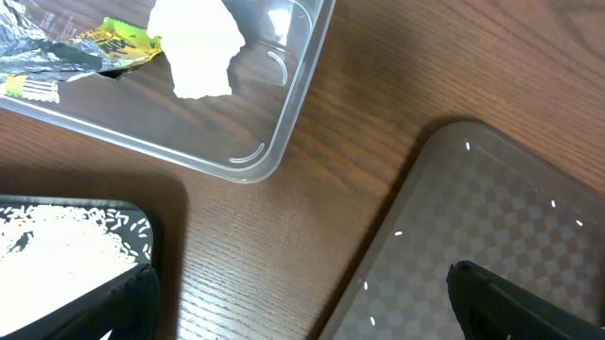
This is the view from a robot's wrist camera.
Q1. Measured only along the gripper's pointing direction, how far away from the fingertips is the white napkin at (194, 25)?
A1. roughly 6.9 in

Q2. Aligning with the white napkin. Lateral correction? Vertical correction?
A2. 3.1 in to the left, 2.7 in up

